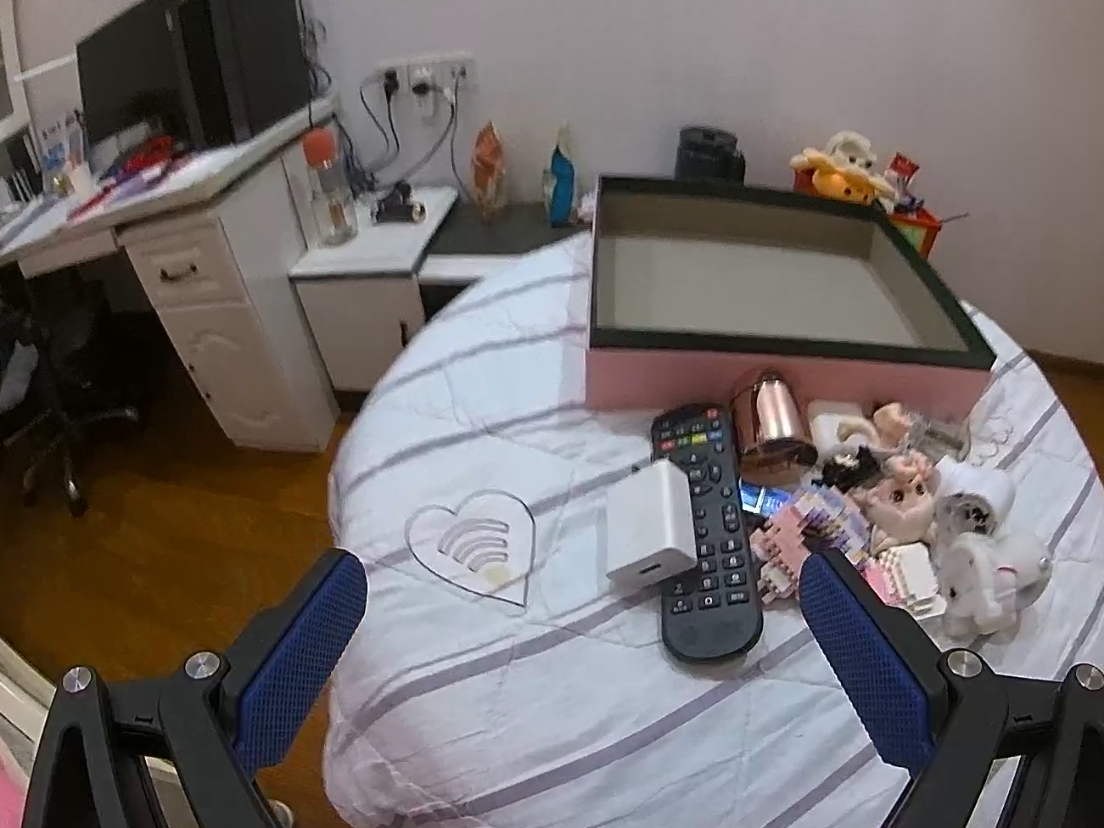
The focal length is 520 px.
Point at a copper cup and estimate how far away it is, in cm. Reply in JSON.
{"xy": [776, 450], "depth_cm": 26.2}
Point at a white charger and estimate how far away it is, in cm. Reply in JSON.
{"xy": [649, 527], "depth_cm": 22.8}
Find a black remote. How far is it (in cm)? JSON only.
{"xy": [710, 607], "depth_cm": 21.1}
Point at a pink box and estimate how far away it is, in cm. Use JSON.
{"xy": [715, 286], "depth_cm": 40.7}
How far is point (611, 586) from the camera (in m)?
0.23
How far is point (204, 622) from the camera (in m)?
0.87
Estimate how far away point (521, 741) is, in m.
0.18
